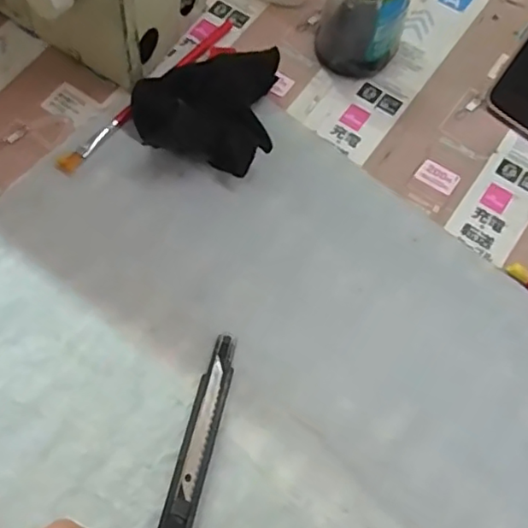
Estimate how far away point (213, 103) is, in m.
0.331
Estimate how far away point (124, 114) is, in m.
0.365
